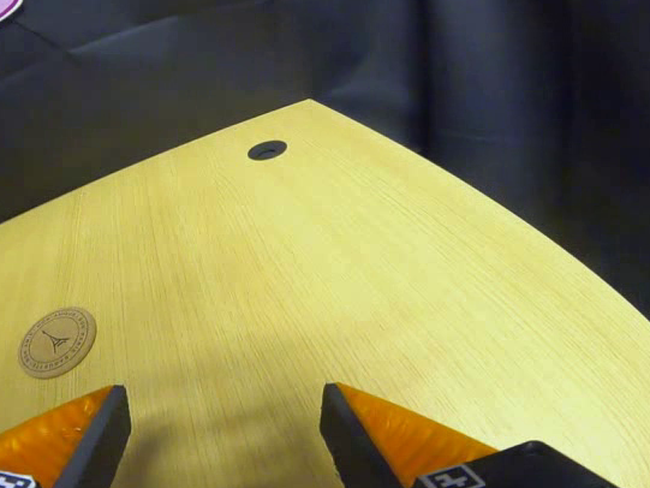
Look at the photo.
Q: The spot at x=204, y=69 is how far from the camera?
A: 47.8 cm.
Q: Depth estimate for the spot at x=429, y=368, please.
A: 22.6 cm.
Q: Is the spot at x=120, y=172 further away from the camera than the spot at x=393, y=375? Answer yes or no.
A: Yes.
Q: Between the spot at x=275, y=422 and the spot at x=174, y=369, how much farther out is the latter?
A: 3.3 cm.
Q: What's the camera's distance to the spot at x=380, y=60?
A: 57.4 cm.
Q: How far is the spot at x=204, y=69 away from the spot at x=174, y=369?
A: 45.5 cm.
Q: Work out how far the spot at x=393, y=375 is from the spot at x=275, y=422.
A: 7.7 cm.
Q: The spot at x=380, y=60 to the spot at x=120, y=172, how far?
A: 46.9 cm.
